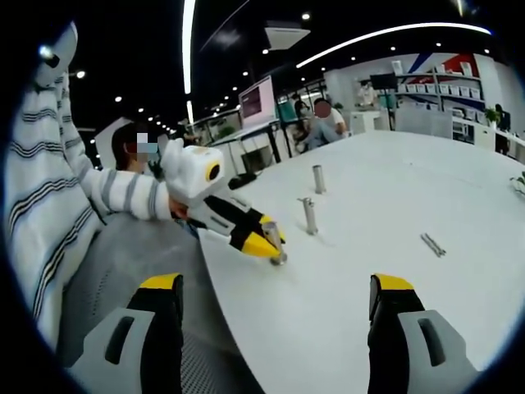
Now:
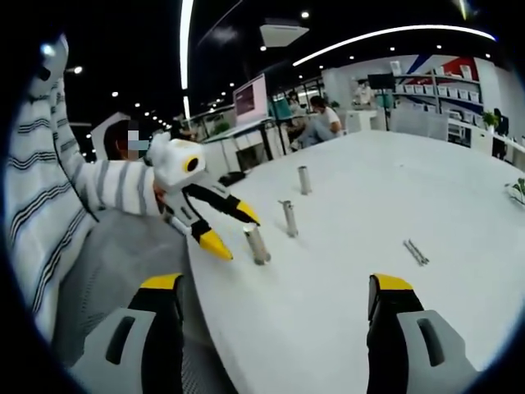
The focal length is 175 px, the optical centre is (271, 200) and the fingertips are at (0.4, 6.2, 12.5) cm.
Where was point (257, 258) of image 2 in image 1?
[272, 259]
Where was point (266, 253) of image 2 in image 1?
[282, 253]
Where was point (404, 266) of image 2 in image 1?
[422, 258]
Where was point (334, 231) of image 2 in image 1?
[352, 228]
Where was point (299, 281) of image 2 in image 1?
[320, 278]
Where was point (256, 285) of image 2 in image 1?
[273, 285]
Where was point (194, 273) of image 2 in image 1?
[211, 276]
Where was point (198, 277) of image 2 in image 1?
[216, 280]
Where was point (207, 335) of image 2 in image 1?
[229, 340]
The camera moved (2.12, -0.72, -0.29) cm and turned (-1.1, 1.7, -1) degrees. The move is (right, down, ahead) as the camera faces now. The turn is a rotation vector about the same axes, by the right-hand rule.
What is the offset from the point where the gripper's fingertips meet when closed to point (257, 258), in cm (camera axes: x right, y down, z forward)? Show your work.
In image 1: (272, 259)
Lens distortion: too large to triangulate
Depth ≈ 24.2 cm
Right of the camera ≈ -2.0 cm
Down from the camera ≈ 8.4 cm
From the fingertips = (right, down, depth) − fingertips = (-2.0, 8.4, 24.2) − (0.4, 6.2, 12.5) = (-2.4, 2.2, 11.7) cm
Between the fingers? no
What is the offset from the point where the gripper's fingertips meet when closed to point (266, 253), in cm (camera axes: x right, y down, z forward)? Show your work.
In image 1: (282, 253)
Lens distortion: too large to triangulate
Depth ≈ 24.6 cm
Right of the camera ≈ -0.7 cm
Down from the camera ≈ 7.7 cm
From the fingertips = (right, down, depth) − fingertips = (-0.7, 7.7, 24.6) − (0.4, 6.2, 12.5) = (-1.1, 1.5, 12.1) cm
Between the fingers? no
